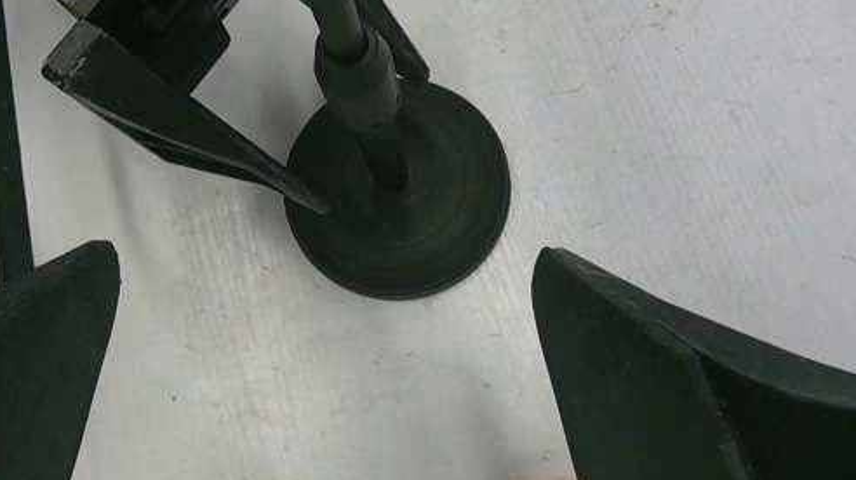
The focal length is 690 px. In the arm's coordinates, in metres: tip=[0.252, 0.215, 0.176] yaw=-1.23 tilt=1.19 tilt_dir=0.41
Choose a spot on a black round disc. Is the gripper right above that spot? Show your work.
Black round disc: at (388, 246)
Spot straight below the gripper: (396, 339)
Offset right in the image ≈ -0.001 m
Offset up in the image ≈ 0.041 m
Image right, in the arm's axes = (cos(yaw), sin(yaw)) = (cos(-1.23), sin(-1.23)) = (0.334, -0.942)
Image up, in the arm's axes = (-sin(yaw), cos(yaw)) = (0.942, 0.334)
Move = offset right * image right + offset up * image up = -0.001 * (0.334, -0.942) + 0.041 * (0.942, 0.334) = (0.038, 0.015) m
New position = tip + move = (0.252, 0.215) + (0.038, 0.015) = (0.290, 0.230) m
Length of the move = sqrt(0.038^2 + 0.015^2) = 0.041 m
Lined up (within 0.02 m)? 0.041 >= 0.02, so no
